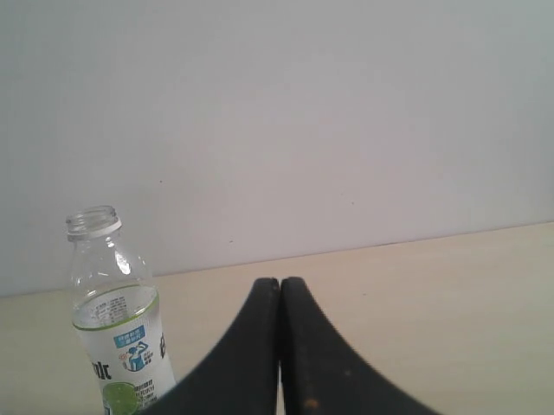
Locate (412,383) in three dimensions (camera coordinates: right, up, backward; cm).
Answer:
(13.6, -19.2, -42.7)

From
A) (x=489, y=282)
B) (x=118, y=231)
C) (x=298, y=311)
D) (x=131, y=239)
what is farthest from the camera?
(x=131, y=239)

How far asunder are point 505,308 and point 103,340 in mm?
450

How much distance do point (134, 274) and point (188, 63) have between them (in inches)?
14.82

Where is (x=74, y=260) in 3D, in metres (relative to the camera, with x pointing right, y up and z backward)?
(-0.163, -0.057, -0.349)

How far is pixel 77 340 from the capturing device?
59.9cm

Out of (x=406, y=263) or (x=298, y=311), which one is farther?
(x=406, y=263)

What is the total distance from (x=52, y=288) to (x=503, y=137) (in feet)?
2.633

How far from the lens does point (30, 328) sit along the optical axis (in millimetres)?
652

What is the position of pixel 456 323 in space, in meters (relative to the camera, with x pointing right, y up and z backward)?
(0.212, -0.156, -0.504)

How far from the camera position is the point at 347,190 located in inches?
27.98

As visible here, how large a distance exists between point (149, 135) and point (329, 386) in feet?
2.121

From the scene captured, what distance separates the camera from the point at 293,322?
0.288 ft

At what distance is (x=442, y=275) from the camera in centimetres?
61.0

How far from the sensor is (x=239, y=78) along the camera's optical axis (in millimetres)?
640

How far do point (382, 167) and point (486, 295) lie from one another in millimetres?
246

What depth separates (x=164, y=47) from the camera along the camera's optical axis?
0.621 metres

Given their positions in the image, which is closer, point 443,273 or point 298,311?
point 298,311

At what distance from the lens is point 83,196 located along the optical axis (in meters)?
0.702

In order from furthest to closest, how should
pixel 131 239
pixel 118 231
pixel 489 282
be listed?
pixel 131 239 → pixel 489 282 → pixel 118 231

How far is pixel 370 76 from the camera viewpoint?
64.6cm

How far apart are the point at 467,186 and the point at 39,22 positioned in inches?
27.54
